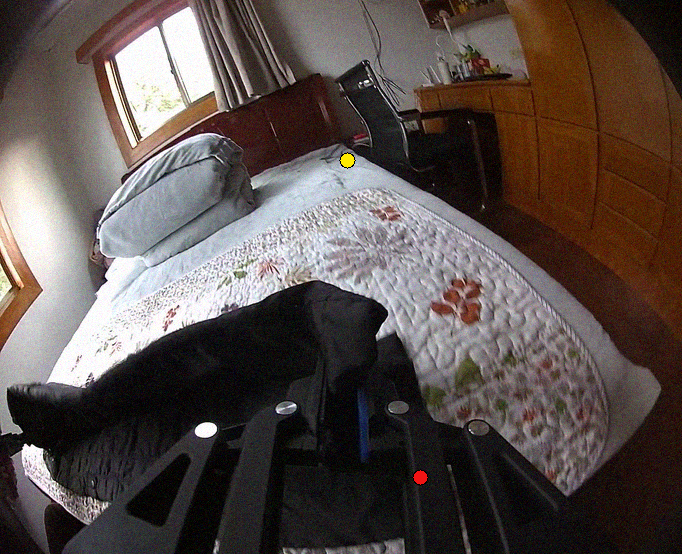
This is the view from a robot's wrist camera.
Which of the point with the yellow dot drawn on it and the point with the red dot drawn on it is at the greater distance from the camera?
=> The point with the yellow dot drawn on it lies farther out.
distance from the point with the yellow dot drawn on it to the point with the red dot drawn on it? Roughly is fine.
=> Straight line: 1.30 metres.
